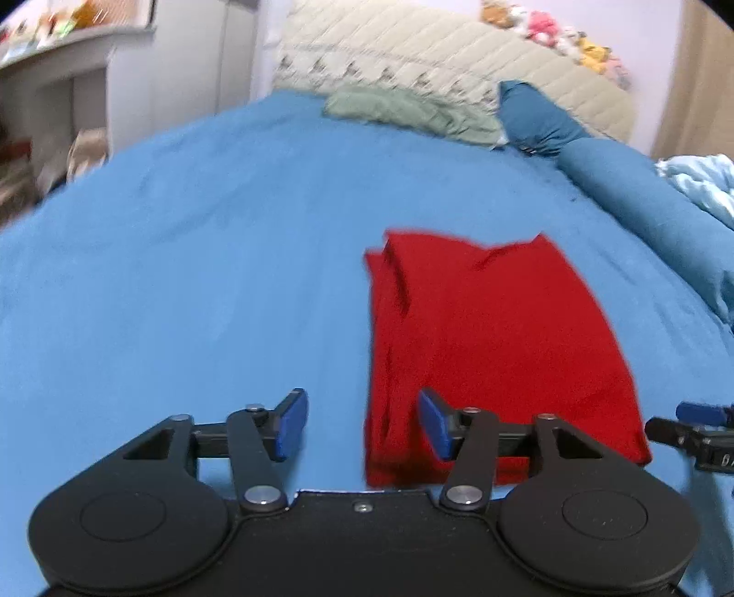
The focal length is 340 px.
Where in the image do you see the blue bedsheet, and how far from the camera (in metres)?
[184, 276], 0.243 metres

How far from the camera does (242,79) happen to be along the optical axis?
1.22 metres

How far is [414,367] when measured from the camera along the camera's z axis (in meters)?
0.19

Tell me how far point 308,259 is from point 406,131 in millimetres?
872

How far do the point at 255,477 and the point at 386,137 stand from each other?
2.894 feet

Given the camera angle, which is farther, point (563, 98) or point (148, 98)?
point (563, 98)

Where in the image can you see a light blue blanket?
[702, 184]

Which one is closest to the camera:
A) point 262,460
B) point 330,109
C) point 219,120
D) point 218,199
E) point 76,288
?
point 262,460

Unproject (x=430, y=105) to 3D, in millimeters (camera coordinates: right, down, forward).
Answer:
(221, -734, 990)

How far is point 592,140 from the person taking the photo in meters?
0.86

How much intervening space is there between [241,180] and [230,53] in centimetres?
119.8

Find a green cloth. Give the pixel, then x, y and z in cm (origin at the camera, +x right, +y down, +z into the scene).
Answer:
[413, 113], at (15.5, -68.2, 97.4)

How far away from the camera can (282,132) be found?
0.65 m

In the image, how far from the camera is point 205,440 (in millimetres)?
90

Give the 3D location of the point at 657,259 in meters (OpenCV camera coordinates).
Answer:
(0.630, -0.130, 0.531)

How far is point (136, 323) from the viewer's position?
0.644 ft

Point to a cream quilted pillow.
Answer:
(459, 55)

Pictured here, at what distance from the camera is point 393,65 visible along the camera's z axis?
45.39 inches

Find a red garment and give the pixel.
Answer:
[496, 340]

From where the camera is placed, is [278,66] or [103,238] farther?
[278,66]

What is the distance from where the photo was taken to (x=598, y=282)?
0.39 metres

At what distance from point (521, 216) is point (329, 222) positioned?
0.35 meters
